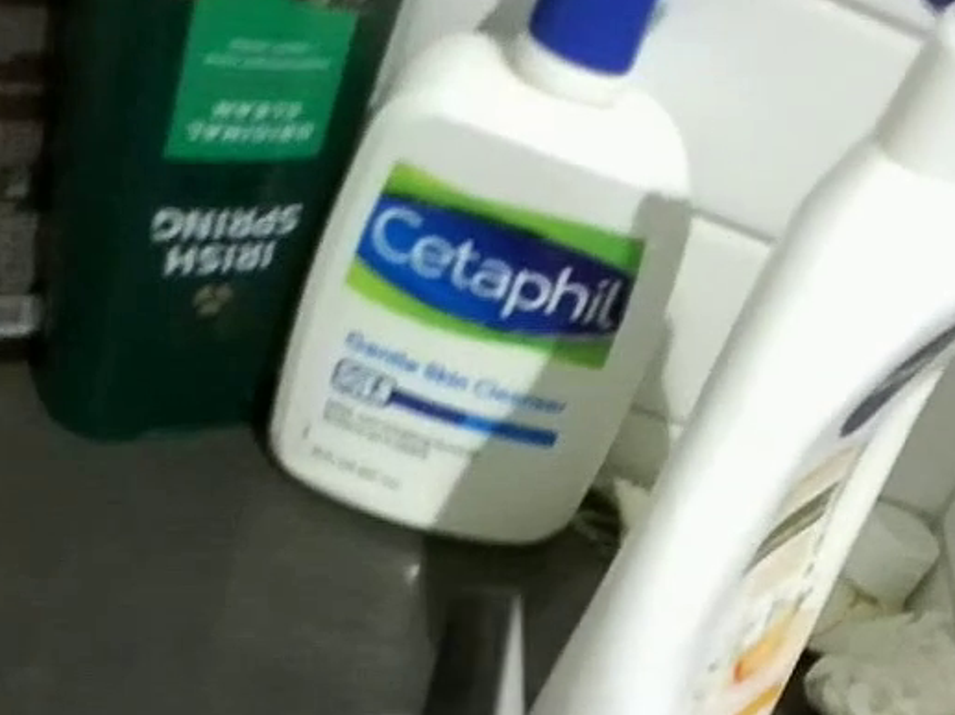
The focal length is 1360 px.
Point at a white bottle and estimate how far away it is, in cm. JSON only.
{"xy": [479, 326], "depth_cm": 38.2}
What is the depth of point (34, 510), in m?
0.38
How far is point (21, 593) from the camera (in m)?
0.36
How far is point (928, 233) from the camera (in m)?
0.27
